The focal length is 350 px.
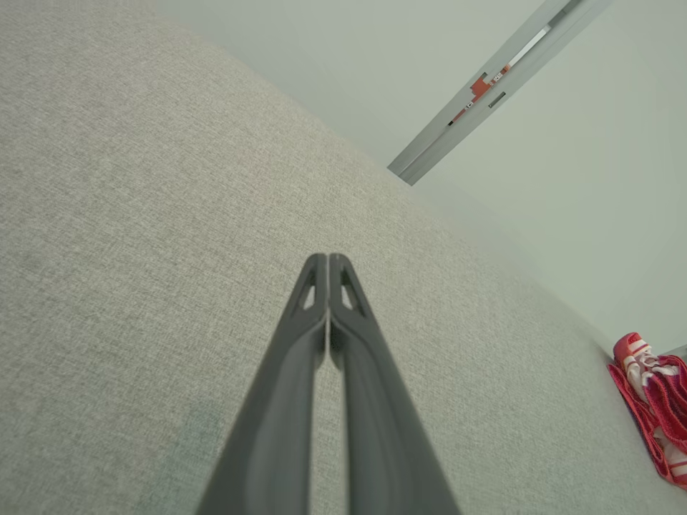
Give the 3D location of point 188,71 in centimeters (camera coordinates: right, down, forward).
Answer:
(-14.0, -17.0, 29.8)

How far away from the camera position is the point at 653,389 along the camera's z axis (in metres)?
0.472

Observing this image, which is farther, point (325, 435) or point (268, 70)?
point (268, 70)

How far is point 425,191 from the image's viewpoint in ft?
2.654

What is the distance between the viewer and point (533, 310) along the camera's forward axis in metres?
0.455

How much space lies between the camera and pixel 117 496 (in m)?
0.126

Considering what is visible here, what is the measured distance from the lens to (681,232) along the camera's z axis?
805 mm

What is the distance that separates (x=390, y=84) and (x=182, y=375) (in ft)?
2.150

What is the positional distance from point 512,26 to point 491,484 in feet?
2.185

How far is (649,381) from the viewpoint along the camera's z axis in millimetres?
478

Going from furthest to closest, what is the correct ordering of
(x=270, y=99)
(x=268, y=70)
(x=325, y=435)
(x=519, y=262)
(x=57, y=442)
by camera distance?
(x=519, y=262) > (x=268, y=70) > (x=270, y=99) > (x=325, y=435) > (x=57, y=442)

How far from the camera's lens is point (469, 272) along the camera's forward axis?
40.0 cm

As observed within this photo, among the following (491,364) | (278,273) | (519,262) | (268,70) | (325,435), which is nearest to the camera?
(325,435)

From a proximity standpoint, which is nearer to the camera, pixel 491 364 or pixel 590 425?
pixel 491 364

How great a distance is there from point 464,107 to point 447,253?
1.387 ft

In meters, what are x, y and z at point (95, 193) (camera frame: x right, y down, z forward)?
(-0.135, -0.035, 0.178)

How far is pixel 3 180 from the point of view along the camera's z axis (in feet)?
0.502

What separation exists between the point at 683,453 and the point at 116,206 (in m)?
0.635

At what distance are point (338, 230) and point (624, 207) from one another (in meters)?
0.794

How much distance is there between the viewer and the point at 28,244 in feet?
0.480

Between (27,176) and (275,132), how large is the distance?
8.05 inches

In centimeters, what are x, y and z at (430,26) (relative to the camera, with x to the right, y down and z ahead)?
(15.1, -39.9, 59.3)

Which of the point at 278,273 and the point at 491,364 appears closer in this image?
the point at 278,273
